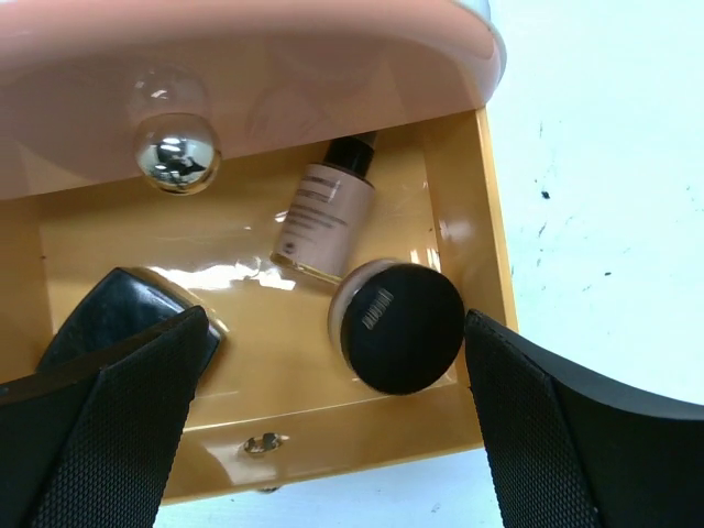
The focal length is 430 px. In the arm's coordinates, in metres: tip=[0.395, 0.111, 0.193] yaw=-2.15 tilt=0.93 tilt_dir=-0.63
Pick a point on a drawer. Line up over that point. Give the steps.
Drawer: pixel (277, 378)
Where the gripper would land: (330, 308)
Error right in the image ≈ -0.028 m
Error up in the image ≈ -0.038 m
Image right, in the arm's axes = (cos(yaw), sin(yaw)) = (cos(-2.15), sin(-2.15)) = (-0.547, -0.837)
Image up, in the arm's axes = (-sin(yaw), cos(yaw)) = (0.837, -0.547)
Move = error right · image right + error up · image up = -0.028 · (-0.547, -0.837) + (-0.038) · (0.837, -0.547) = (-0.016, 0.044) m
Target = tip + move = (0.395, 0.111) + (-0.016, 0.044) = (0.379, 0.155) m
Distance to move = √((-0.016)² + 0.044²) = 0.047 m
Lined up already (within 0.02 m)? 0.047 ≥ 0.02, so no
